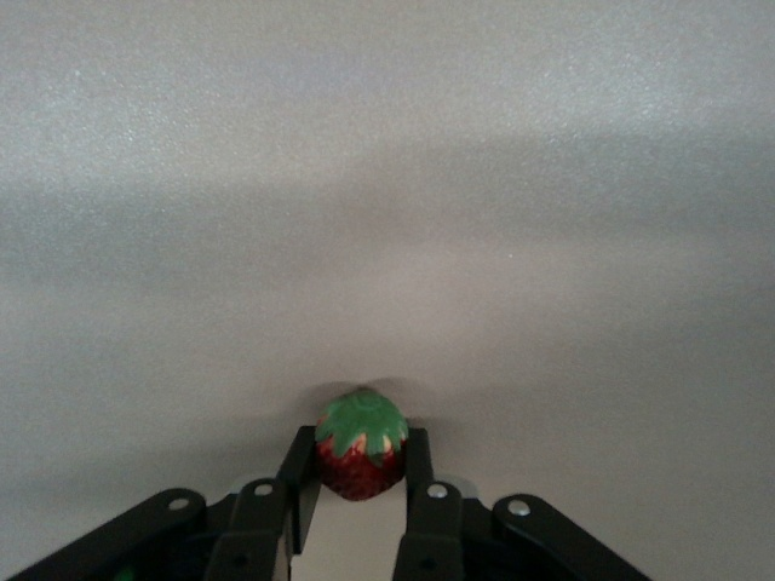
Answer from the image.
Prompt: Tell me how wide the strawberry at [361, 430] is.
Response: Approximately 2.7 cm.

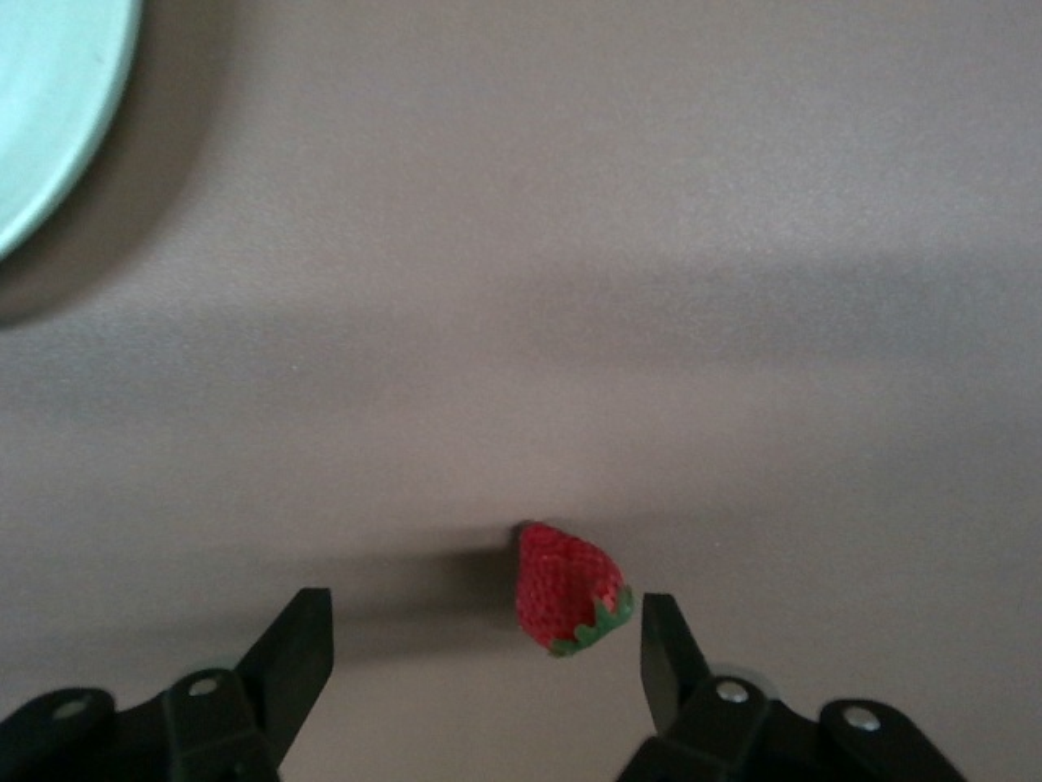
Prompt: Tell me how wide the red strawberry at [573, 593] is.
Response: Approximately 3.2 cm.

